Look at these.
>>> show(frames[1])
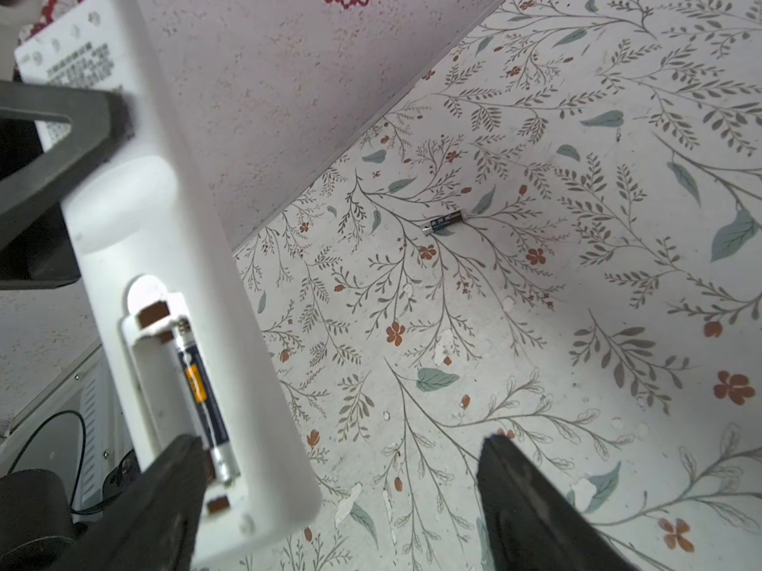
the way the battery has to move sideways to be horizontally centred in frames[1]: right.
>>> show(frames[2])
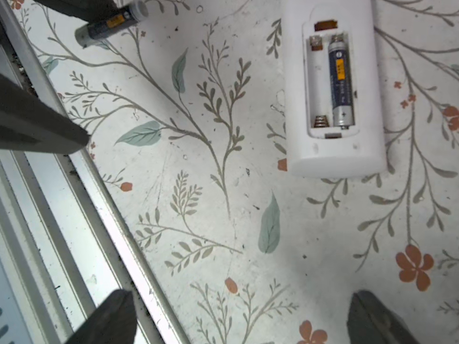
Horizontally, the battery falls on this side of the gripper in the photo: right
